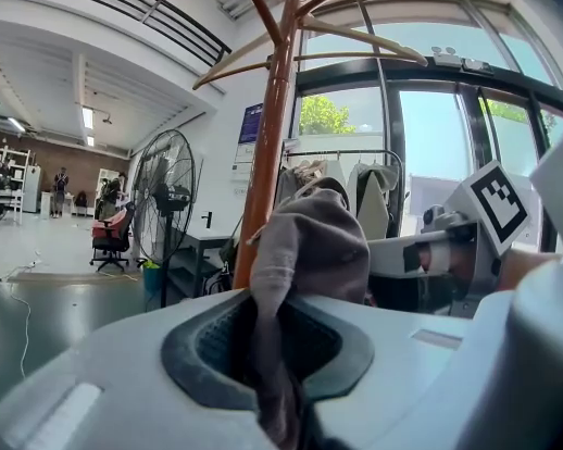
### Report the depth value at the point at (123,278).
Roughly 152cm

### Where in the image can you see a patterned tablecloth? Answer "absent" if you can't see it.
absent

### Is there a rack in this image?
Yes

